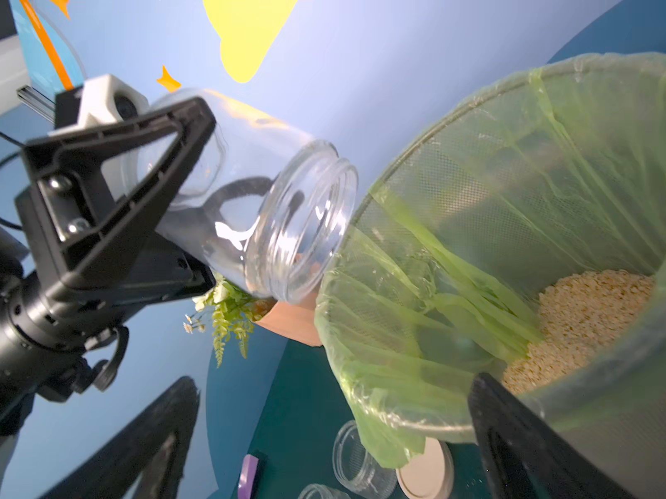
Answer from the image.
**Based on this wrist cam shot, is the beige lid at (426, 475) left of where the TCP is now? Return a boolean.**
False

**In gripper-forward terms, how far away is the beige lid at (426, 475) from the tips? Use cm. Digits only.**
13.2

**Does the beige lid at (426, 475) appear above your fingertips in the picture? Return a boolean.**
False

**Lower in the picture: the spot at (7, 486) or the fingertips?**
The spot at (7, 486)

